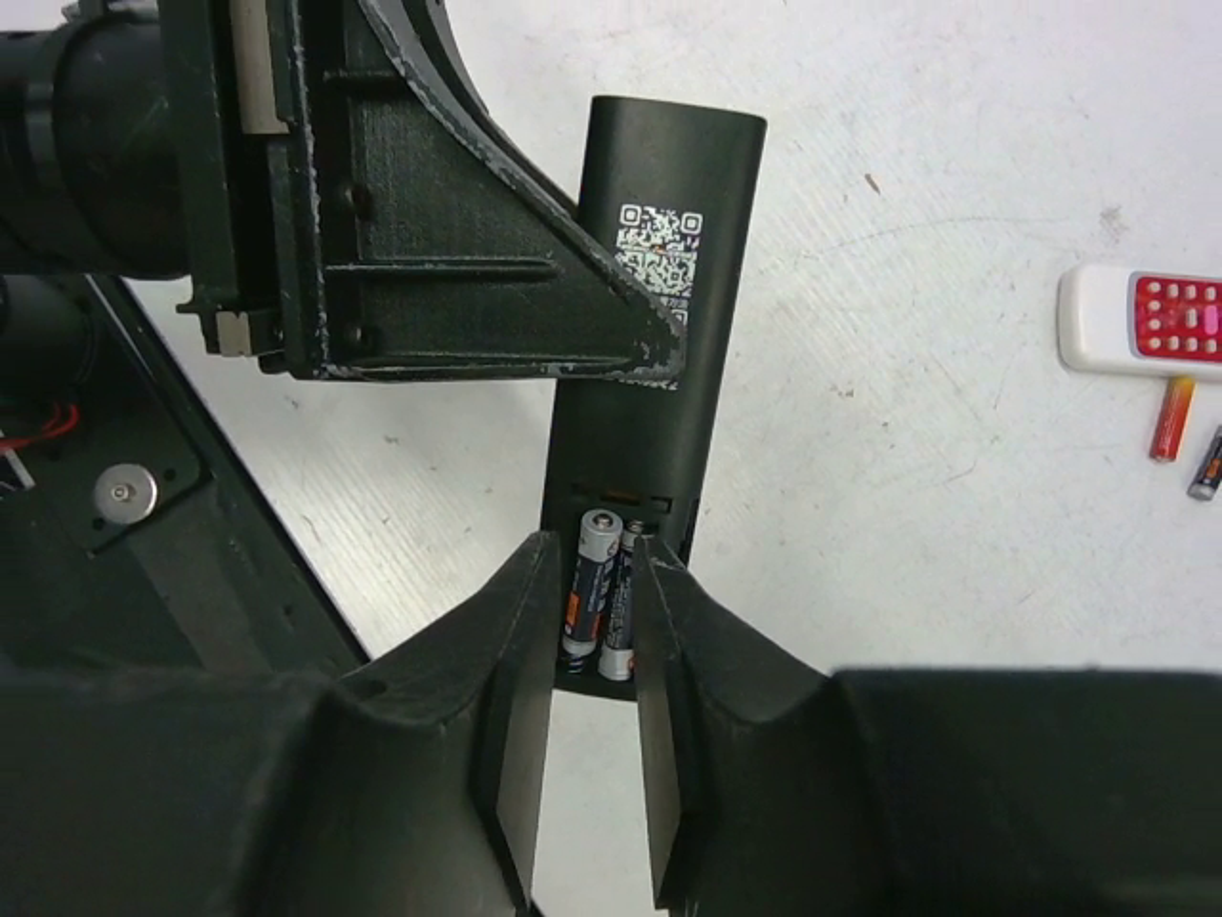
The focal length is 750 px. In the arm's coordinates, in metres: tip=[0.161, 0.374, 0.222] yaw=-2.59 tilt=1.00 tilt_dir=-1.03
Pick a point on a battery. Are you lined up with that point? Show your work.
Battery: at (600, 533)
Going straight down, the gripper lands at: (592, 551)
Gap right in the image: about 0.002 m
Gap up in the image: about 0.005 m
Image right, in the arm's axes = (cos(yaw), sin(yaw)) = (cos(-2.59), sin(-2.59)) = (-0.852, -0.524)
Image up, in the arm's axes = (-sin(yaw), cos(yaw)) = (0.524, -0.852)
Move = gap right * image right + gap up * image up = 0.002 * (-0.852, -0.524) + 0.005 * (0.524, -0.852) = (0.001, -0.005) m
Target = tip + move = (0.161, 0.374) + (0.001, -0.005) = (0.162, 0.369) m
Length of the move = sqrt(0.001^2 + (-0.005)^2) = 0.005 m
Lined up (within 0.02 m)? 0.005 < 0.02, so yes
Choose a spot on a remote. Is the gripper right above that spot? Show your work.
Remote: at (1127, 319)
Going straight down, the gripper lands at: (592, 551)
Gap right in the image: about 0.266 m
Gap up in the image: about 0.114 m
Image right, in the arm's axes = (cos(yaw), sin(yaw)) = (cos(-2.59), sin(-2.59)) = (-0.852, -0.524)
Image up, in the arm's axes = (-sin(yaw), cos(yaw)) = (0.524, -0.852)
Move = gap right * image right + gap up * image up = 0.266 * (-0.852, -0.524) + 0.114 * (0.524, -0.852) = (-0.167, -0.237) m
Target = tip + move = (0.161, 0.374) + (-0.167, -0.237) = (-0.006, 0.137) m
Length of the move = sqrt((-0.167)^2 + (-0.237)^2) = 0.290 m
Lined up (within 0.02 m)? 0.290 >= 0.02, so no
